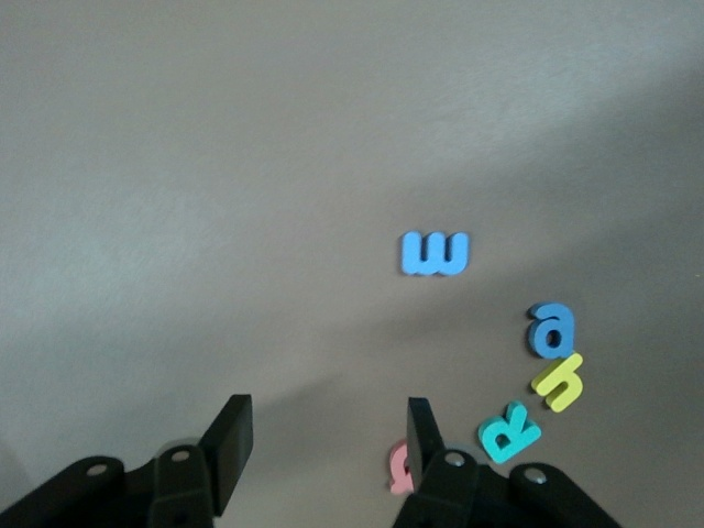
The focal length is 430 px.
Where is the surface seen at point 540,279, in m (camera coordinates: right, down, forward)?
(0.110, 0.007, 0.252)

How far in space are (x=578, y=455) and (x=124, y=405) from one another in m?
0.28

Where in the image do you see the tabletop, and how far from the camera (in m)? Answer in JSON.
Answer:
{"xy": [220, 166], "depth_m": 0.239}

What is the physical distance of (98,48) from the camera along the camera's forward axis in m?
0.23

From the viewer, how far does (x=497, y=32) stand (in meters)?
0.24

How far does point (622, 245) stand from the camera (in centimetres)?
25.1

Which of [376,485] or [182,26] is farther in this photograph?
[376,485]

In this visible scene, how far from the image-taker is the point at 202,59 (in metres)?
0.23

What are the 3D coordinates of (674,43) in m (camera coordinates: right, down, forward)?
(0.180, -0.127, 0.239)

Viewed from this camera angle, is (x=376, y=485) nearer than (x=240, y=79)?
No

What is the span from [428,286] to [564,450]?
0.14 metres

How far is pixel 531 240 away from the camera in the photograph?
0.25 metres

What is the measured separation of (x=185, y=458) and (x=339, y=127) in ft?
0.61

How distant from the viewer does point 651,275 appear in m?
0.25

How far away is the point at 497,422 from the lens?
0.840 ft

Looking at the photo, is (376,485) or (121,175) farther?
(376,485)

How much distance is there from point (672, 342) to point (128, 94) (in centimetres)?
35.1

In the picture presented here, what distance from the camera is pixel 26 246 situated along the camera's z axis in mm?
241
